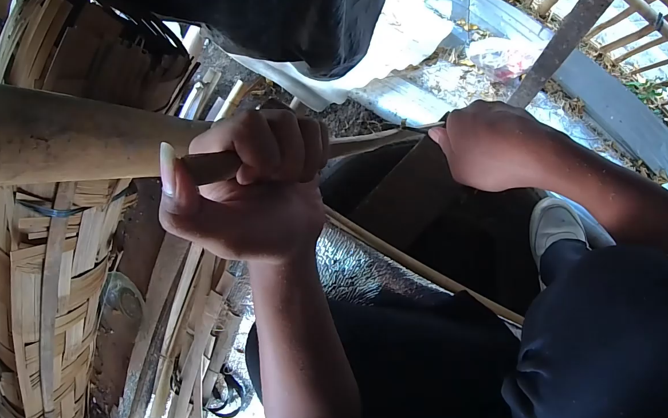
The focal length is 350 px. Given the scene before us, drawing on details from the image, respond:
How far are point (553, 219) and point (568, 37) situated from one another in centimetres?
36.2

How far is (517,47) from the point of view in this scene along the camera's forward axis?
828mm

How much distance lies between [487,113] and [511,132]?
3.9 centimetres

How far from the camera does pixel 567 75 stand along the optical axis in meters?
0.84

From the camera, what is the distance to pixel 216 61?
1.18 meters

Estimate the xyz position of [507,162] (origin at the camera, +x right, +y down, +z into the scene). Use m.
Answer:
(0.130, -0.033, 0.241)

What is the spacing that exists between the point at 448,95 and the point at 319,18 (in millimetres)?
573

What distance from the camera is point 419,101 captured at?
911 millimetres

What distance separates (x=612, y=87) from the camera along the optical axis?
2.532ft

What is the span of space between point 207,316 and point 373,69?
70.5 centimetres

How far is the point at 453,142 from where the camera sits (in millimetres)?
294

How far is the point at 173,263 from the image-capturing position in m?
0.56

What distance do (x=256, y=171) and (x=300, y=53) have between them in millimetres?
524

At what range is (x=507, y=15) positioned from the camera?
85.3cm

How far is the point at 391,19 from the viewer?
3.283 ft

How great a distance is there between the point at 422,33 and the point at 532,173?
3.005 ft

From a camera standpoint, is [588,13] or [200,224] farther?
[588,13]

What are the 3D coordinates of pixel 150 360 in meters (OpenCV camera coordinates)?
(-0.371, 0.301, 0.580)

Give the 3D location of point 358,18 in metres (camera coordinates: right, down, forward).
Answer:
(0.037, -0.369, 0.615)
